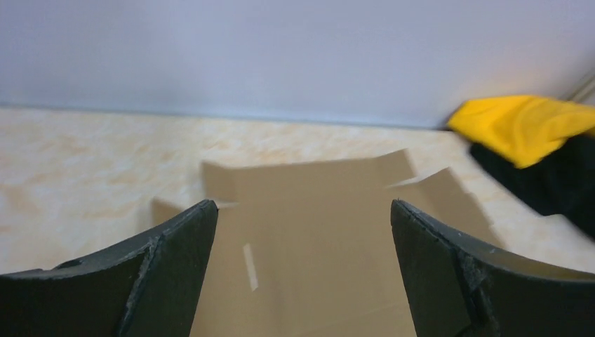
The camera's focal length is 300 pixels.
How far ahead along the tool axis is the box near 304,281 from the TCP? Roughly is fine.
6 cm.

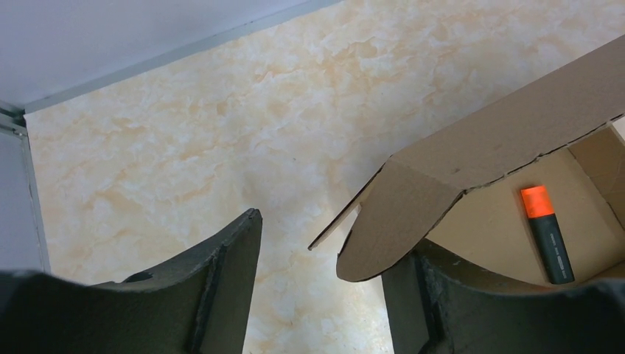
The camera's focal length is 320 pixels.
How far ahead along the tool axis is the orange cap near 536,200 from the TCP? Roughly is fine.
12 cm.

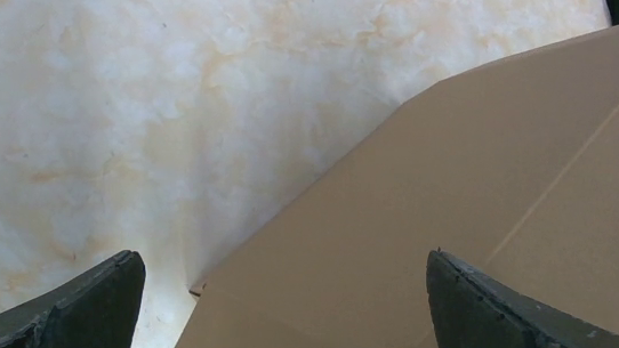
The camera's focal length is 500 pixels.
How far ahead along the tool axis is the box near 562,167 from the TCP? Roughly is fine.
5 cm.

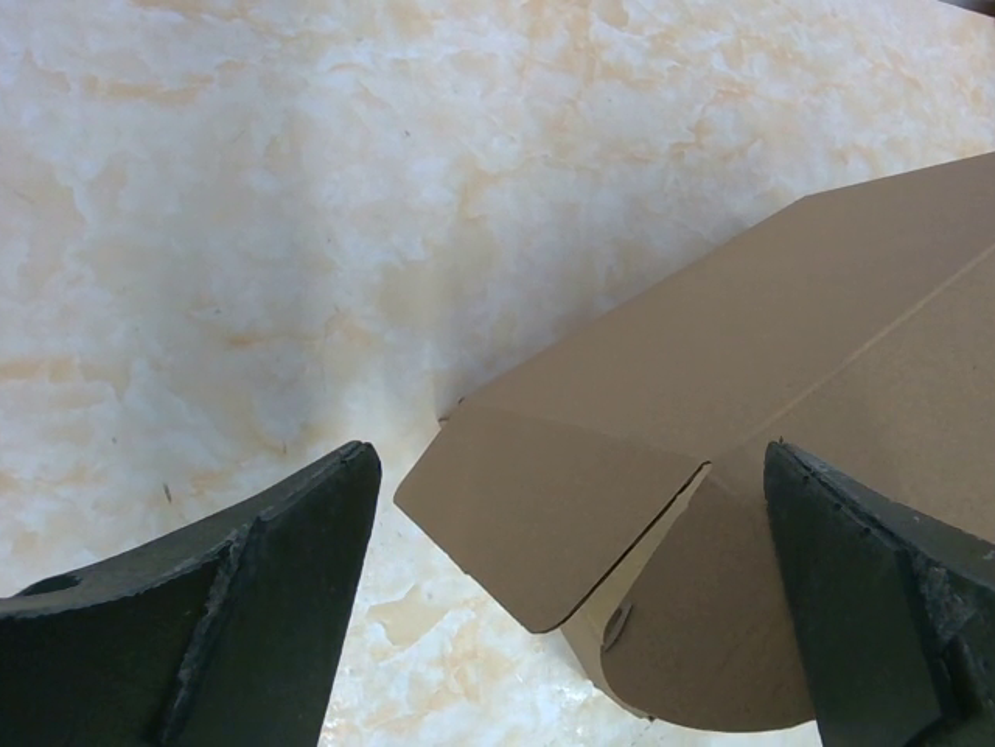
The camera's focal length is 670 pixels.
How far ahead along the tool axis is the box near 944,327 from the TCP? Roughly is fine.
5 cm.

